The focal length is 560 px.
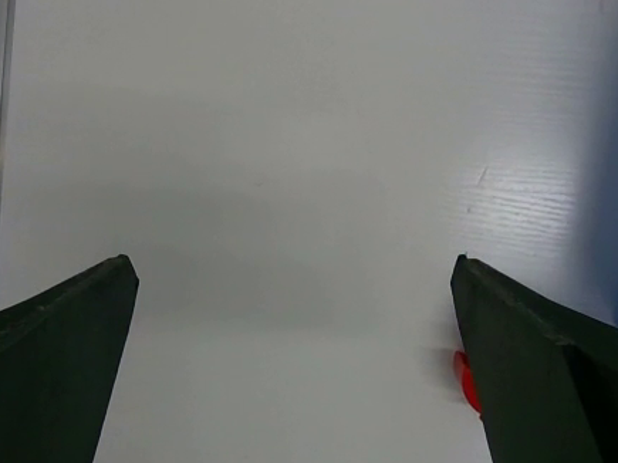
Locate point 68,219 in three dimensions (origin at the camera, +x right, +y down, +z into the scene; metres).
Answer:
(-0.145, -0.008, 0.337)

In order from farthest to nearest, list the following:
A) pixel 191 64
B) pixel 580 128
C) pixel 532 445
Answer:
pixel 191 64, pixel 580 128, pixel 532 445

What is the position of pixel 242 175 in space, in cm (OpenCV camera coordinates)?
(-3.8, -3.3, 32.1)

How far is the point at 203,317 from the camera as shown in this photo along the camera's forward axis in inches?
13.05

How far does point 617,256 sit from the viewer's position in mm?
299

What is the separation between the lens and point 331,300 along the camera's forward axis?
0.321 metres

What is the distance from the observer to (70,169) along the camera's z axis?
33.4cm

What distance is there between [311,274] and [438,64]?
0.451ft

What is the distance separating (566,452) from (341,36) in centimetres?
26.5

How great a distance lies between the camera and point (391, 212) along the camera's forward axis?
0.313 m

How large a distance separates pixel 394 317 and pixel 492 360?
0.200m

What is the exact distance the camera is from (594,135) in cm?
29.6

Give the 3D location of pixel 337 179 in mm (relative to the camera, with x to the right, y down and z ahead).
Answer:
(16, -30, 315)

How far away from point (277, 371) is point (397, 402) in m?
0.070

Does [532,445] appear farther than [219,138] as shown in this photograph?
No

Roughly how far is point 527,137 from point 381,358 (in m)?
0.148

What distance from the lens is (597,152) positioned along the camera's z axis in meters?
0.296

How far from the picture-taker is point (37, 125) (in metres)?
0.335

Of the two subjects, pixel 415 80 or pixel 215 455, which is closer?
pixel 415 80

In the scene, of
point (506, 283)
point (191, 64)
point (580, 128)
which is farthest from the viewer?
point (191, 64)

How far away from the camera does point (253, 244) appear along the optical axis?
32.4 centimetres

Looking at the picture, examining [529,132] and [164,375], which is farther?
[164,375]

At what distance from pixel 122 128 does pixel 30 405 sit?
0.255 metres
